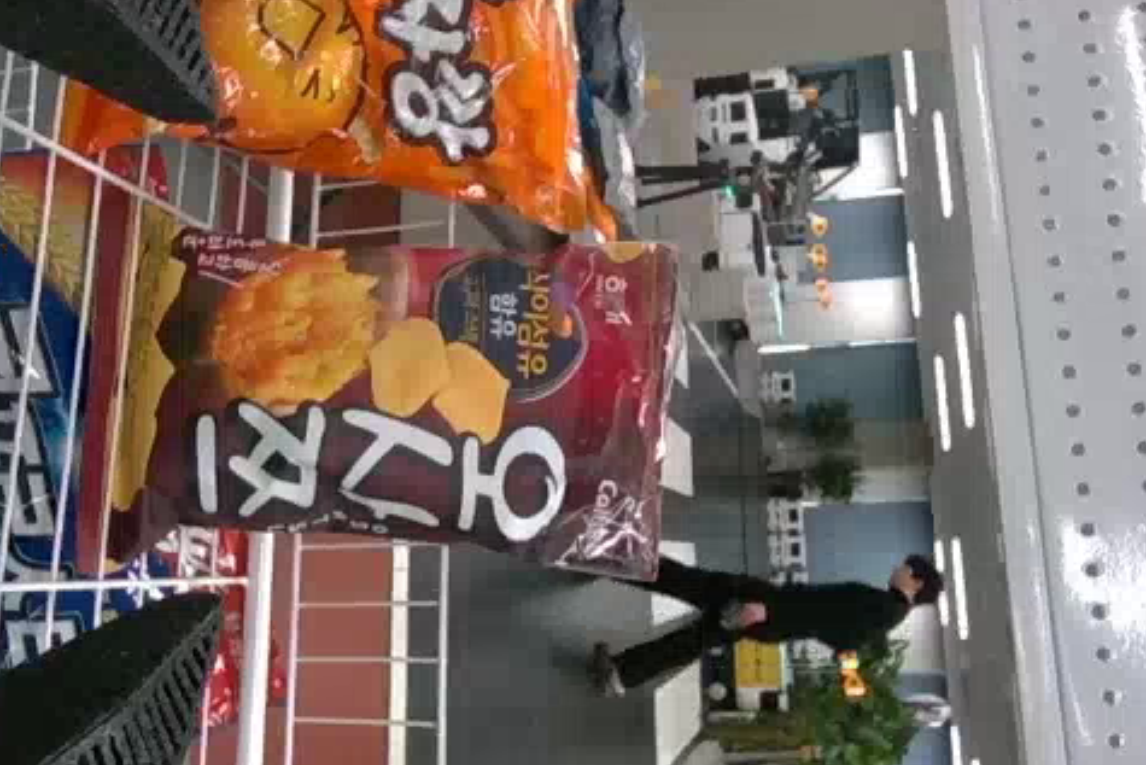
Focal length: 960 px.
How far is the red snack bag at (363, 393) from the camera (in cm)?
40.5
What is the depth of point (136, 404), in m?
0.373
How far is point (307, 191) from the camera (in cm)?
52.1
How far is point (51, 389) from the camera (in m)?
0.382
